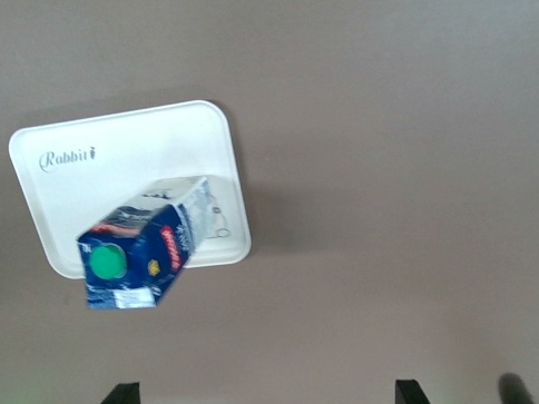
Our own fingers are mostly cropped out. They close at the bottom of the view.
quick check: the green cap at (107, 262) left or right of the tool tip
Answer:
Left
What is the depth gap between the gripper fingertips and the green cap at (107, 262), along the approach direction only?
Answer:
Around 0.229m
